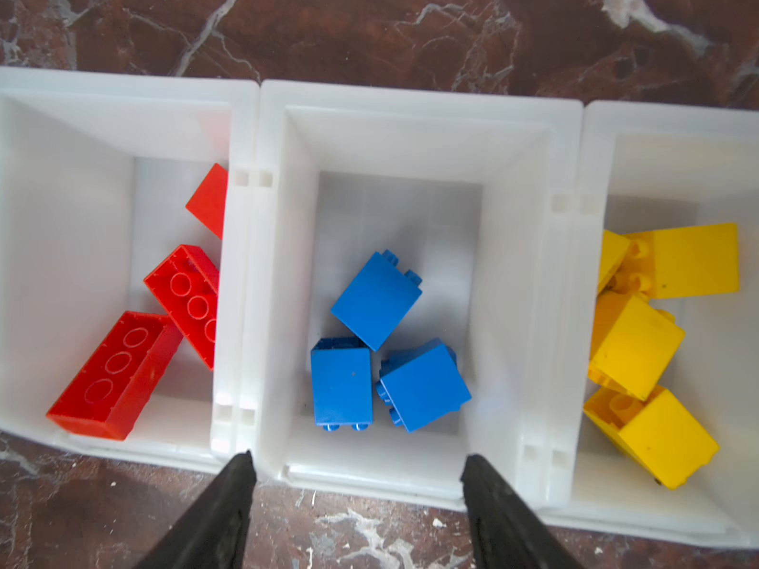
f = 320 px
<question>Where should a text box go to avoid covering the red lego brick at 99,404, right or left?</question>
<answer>Right</answer>
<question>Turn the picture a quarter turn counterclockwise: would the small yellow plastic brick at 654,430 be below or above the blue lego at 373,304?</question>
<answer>Above</answer>
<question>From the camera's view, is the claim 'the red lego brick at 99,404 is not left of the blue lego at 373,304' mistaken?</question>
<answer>Yes</answer>
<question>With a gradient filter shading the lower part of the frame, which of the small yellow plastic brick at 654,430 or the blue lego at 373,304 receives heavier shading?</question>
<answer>The small yellow plastic brick</answer>
